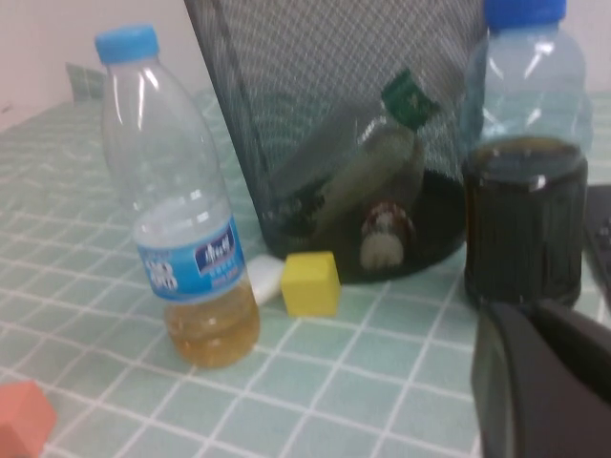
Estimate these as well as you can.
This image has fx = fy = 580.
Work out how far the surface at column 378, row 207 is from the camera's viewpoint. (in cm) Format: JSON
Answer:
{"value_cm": 44.6}
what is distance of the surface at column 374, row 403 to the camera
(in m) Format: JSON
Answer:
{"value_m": 0.369}
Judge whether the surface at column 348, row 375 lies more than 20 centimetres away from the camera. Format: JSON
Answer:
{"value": true}
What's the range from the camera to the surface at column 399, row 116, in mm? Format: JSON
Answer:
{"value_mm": 407}
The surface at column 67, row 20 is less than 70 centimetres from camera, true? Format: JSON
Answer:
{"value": false}
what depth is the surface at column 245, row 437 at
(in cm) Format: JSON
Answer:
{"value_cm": 36.5}
